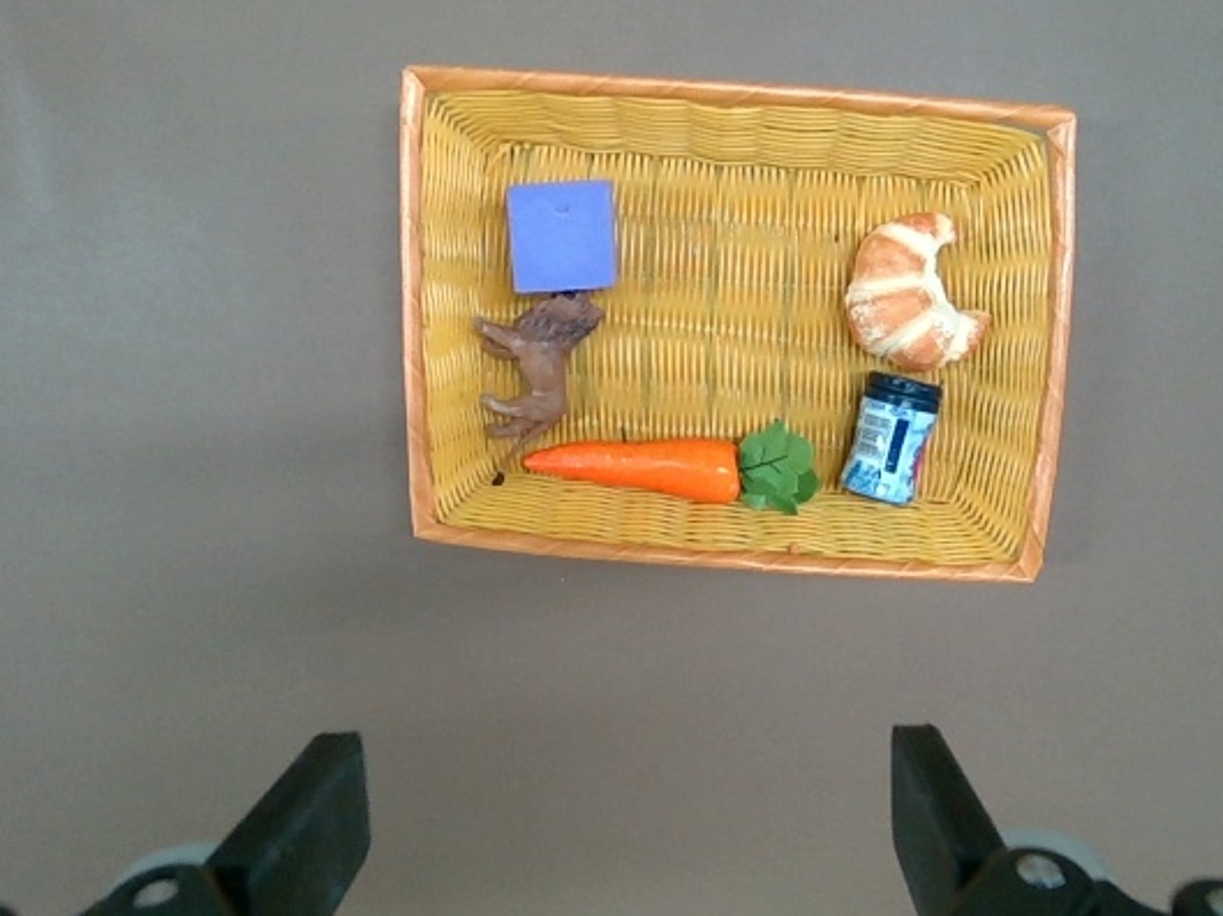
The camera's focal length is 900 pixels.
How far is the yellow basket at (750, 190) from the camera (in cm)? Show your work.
Real size ~ 39.0 cm
Edge pixels: (403, 306), (1065, 346)
Apparent size = sqrt((1065 - 403)**2 + (346 - 306)**2) = 663 px
Depth = focal length * real size / apparent size = 900 * 39.0 / 663 = 52.9 cm
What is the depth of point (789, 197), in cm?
57.1
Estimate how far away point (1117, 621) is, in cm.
60.0
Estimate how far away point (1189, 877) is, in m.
0.62
